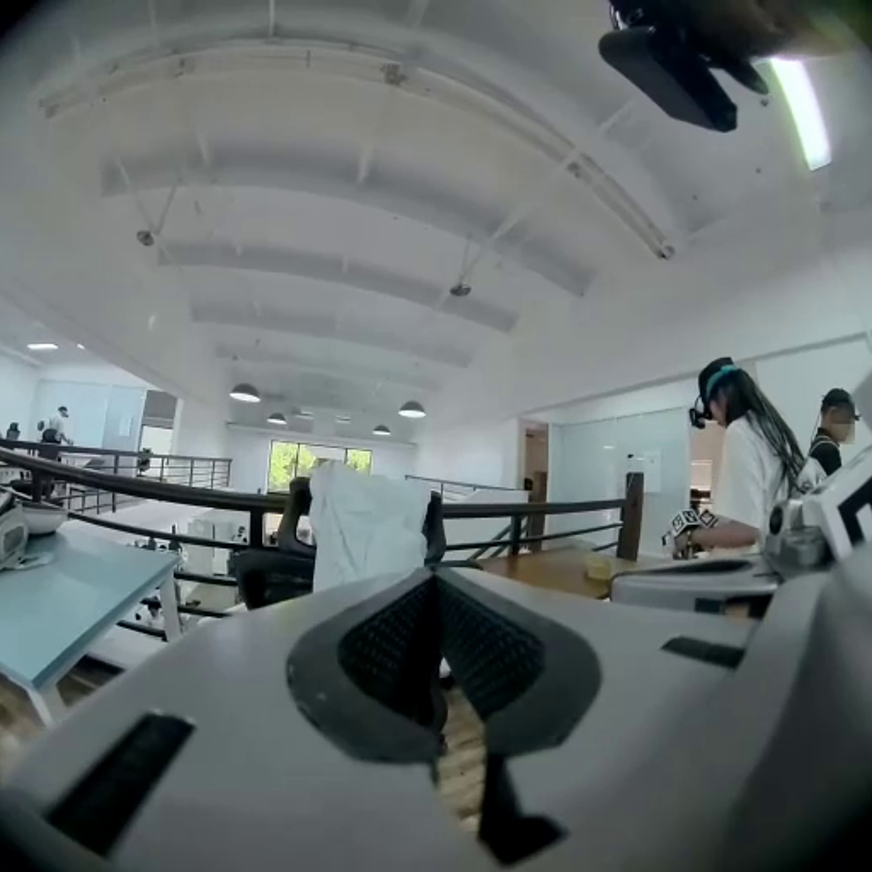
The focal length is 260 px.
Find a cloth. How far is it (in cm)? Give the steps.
Position in the image: (367, 518)
Opposite edges: (312, 526), (423, 526)
Size in pixels = 423 - 312 = 111 px
Physical size ~ 15.9 cm
Depth = focal length * physical size / size in pixels = 260 * 15.9 / 111 = 37.2 cm
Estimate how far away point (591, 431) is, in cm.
441.0
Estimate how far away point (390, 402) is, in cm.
670.2
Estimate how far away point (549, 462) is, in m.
4.85
